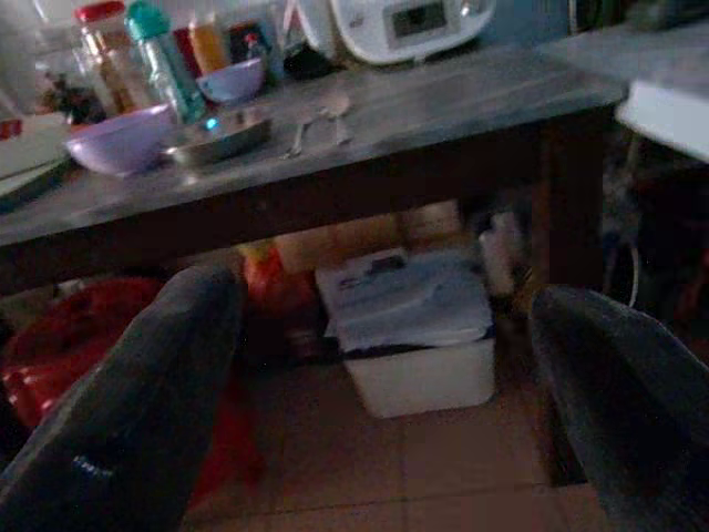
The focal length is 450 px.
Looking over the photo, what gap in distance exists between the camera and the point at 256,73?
0.938 metres

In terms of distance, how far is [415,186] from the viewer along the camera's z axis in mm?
504

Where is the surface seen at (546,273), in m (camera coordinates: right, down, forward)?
(0.240, 0.007, 0.579)

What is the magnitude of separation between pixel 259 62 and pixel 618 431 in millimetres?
1012

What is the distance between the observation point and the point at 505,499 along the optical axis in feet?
2.827

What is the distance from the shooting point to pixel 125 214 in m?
0.523

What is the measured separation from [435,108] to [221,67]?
70.6cm

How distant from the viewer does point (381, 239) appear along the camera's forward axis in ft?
3.520

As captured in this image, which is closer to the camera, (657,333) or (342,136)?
(657,333)

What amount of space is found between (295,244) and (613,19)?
78.2 cm

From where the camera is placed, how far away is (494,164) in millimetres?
488

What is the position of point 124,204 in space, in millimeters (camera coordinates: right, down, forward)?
(-269, -72, 518)

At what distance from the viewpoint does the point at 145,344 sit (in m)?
0.068

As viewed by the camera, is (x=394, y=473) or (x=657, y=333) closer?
(x=657, y=333)

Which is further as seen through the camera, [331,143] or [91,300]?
[91,300]

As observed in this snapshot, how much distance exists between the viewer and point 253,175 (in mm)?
485

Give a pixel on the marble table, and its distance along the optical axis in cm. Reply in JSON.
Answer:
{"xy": [365, 122], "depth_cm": 53.7}

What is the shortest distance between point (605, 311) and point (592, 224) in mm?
506
